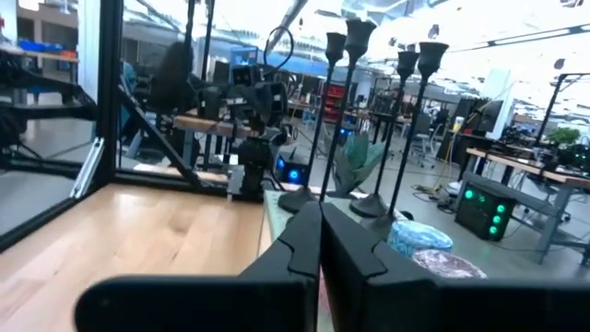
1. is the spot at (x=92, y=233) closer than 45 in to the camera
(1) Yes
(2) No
1
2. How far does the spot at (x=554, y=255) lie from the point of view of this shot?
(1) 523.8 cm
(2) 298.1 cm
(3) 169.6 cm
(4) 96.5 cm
2
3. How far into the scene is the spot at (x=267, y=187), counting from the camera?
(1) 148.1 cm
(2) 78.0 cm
2
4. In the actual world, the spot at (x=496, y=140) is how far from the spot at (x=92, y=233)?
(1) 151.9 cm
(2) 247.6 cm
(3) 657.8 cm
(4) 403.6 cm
4
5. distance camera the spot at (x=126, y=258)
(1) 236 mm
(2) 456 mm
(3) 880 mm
2
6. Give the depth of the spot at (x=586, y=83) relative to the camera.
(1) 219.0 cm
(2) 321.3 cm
2
